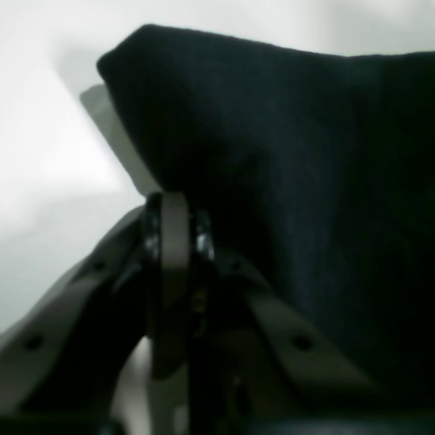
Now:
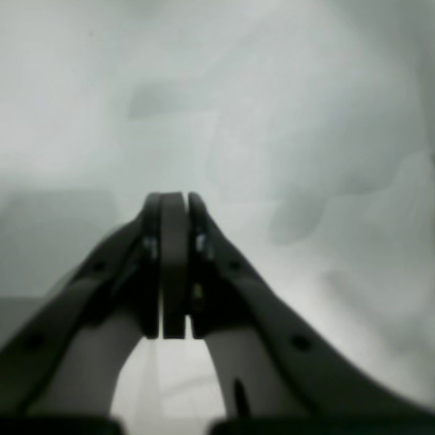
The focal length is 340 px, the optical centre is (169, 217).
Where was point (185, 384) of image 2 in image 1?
out of view
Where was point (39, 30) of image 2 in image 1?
out of view
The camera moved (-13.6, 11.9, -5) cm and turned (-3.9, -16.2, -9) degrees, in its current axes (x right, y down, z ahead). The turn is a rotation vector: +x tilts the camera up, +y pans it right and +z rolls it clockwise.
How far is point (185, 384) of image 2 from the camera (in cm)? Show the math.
Same point in image 1: out of view, so can't triangulate
Estimated depth: about 15.6 cm
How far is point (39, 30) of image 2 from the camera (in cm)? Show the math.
Same point in image 1: out of view, so can't triangulate
Estimated depth: about 14.8 cm
